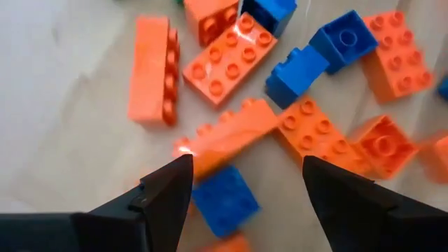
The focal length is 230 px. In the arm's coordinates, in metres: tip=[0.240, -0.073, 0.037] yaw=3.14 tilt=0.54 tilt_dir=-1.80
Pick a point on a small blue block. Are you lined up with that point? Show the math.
Small blue block: at (225, 200)
Spot straight below the gripper: (236, 168)
Gap right in the image ≈ -0.007 m
Gap up in the image ≈ -0.019 m
Image right, in the arm's axes = (cos(yaw), sin(yaw)) = (cos(3.14), sin(3.14)) = (-1.000, 0.002)
Image up, in the arm's axes = (-sin(yaw), cos(yaw)) = (-0.002, -1.000)
Move = gap right * image right + gap up * image up = -0.007 * (-1.000, 0.002) + (-0.019) * (-0.002, -1.000) = (0.007, 0.019) m
New position = tip + move = (0.240, -0.073) + (0.007, 0.019) = (0.247, -0.054) m
Length of the move = sqrt(0.007^2 + 0.019^2) = 0.02025 m
Lined up (within 0.02 m)? 0.02025 >= 0.02, so no
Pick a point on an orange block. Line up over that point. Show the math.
Orange block: at (217, 71)
Spot straight below the gripper: (236, 168)
Gap right in the image ≈ -0.012 m
Gap up in the image ≈ 0.064 m
Image right, in the arm's axes = (cos(yaw), sin(yaw)) = (cos(3.14), sin(3.14)) = (-1.000, 0.002)
Image up, in the arm's axes = (-sin(yaw), cos(yaw)) = (-0.002, -1.000)
Move = gap right * image right + gap up * image up = -0.012 * (-1.000, 0.002) + 0.064 * (-0.002, -1.000) = (0.012, -0.064) m
New position = tip + move = (0.240, -0.073) + (0.012, -0.064) = (0.252, -0.137) m
Length of the move = sqrt(0.012^2 + (-0.064)^2) = 0.065 m
Lined up to begin with (within 0.02 m)? 0.065 >= 0.02, so no
